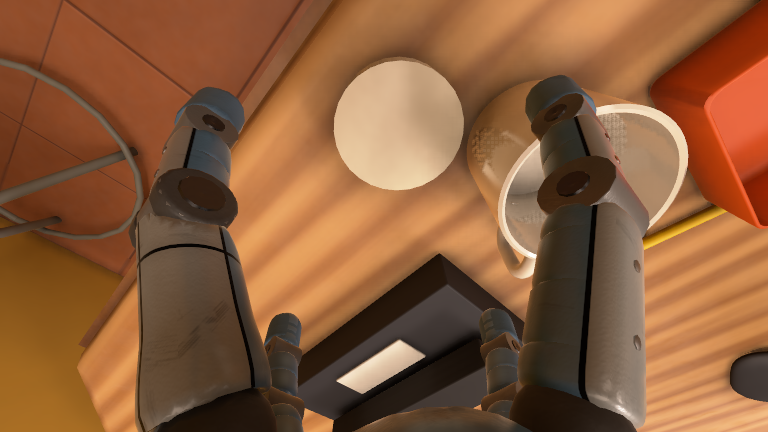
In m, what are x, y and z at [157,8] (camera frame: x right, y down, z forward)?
(-0.597, -0.547, 0.811)

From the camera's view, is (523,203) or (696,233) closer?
(523,203)

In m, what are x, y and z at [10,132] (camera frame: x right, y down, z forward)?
(-1.193, -0.267, 0.983)

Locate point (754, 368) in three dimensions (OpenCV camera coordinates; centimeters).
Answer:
(47.7, 19.6, 39.7)

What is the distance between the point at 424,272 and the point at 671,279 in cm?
27.0

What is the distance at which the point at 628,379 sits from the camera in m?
0.04

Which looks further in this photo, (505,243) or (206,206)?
(505,243)

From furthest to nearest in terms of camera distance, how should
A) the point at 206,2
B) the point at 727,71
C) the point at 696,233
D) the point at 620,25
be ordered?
the point at 206,2 → the point at 696,233 → the point at 620,25 → the point at 727,71

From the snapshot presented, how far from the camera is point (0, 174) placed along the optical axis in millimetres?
1060

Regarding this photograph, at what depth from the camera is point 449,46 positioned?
212mm

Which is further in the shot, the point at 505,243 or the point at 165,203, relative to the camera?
the point at 505,243

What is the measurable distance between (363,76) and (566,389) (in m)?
0.19

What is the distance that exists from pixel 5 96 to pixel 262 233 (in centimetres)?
125.8

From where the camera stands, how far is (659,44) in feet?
0.70

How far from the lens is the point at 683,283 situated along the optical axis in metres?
0.33

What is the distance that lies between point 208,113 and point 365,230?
21.9cm

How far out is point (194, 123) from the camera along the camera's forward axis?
7.4 cm

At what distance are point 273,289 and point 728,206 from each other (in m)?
0.42

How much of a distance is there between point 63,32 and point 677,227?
1371mm

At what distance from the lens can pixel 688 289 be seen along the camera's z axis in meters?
0.34

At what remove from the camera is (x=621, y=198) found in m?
0.06

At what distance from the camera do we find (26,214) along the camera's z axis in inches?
45.15

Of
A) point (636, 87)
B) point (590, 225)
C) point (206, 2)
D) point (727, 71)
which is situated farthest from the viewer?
point (206, 2)
